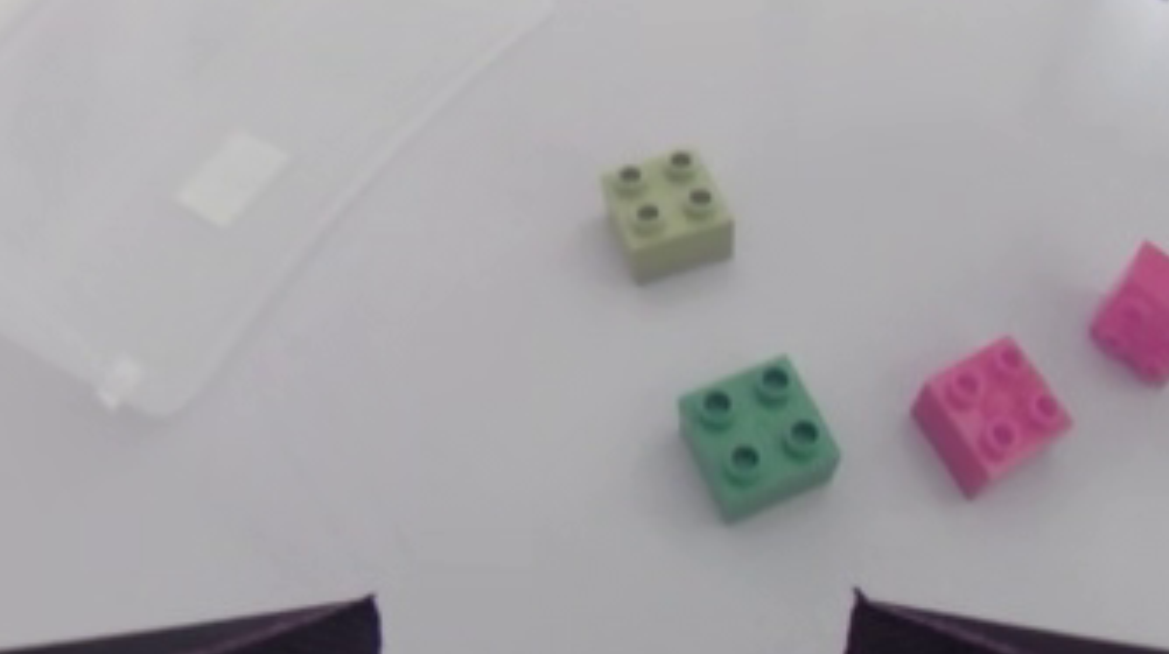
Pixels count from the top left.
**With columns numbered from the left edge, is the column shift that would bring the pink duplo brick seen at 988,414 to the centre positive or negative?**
negative

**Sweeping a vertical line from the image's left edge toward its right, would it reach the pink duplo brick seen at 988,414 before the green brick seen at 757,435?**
no

